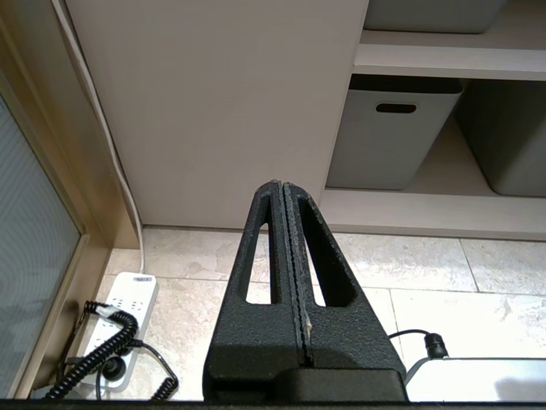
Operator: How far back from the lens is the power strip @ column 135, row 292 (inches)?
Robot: 29.3 in.
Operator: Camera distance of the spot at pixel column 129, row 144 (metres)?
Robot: 0.667 m.
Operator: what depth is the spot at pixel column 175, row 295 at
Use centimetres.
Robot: 78.7 cm.
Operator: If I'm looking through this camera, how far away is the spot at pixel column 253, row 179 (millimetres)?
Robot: 751 mm.
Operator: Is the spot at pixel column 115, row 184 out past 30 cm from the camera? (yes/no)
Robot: Yes.
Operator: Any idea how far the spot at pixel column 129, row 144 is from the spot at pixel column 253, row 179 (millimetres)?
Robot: 248 mm.
